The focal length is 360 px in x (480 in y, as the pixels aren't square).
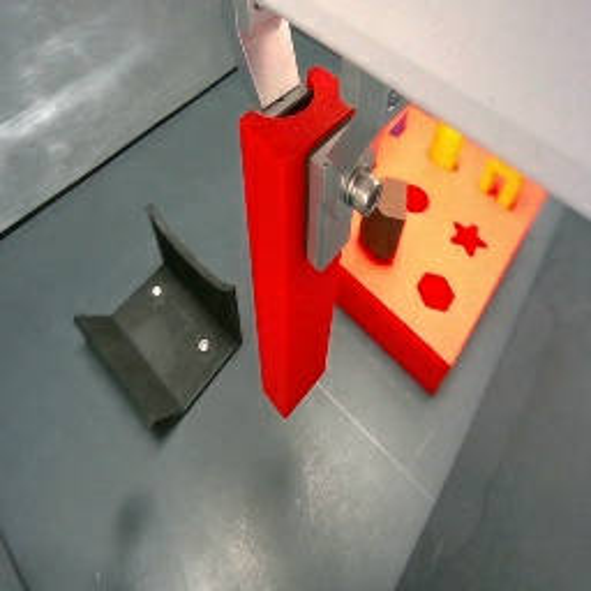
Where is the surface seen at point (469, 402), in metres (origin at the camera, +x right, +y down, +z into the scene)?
(0.177, 0.079, 0.350)

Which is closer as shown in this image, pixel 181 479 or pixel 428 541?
pixel 428 541

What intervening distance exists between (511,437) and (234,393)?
9.63 inches

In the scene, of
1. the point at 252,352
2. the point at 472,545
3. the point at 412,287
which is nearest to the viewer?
the point at 472,545

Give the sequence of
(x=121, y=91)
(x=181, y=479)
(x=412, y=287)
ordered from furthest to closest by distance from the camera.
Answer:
(x=121, y=91), (x=412, y=287), (x=181, y=479)

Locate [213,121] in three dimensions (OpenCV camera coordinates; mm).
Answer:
(-112, -194, 534)

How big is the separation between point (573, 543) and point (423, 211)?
10.03 inches

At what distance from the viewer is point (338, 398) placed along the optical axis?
0.349 metres

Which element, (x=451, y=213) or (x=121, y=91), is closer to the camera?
(x=451, y=213)

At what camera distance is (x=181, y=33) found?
21.29 inches

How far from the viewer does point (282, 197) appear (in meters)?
0.137

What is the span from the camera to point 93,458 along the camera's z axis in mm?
319

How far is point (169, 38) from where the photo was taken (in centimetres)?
53.1

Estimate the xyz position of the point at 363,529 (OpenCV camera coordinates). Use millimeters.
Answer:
(62, 147, 299)

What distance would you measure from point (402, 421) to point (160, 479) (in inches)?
8.82

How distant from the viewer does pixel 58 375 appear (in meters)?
0.353

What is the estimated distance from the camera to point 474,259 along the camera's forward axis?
36.2 centimetres

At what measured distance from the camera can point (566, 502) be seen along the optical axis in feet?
0.794

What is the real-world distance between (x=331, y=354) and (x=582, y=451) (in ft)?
0.677

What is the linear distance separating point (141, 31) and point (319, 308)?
481mm

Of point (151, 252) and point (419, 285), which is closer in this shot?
point (419, 285)

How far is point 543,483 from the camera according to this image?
25.9 centimetres

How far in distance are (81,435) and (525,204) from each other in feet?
1.611
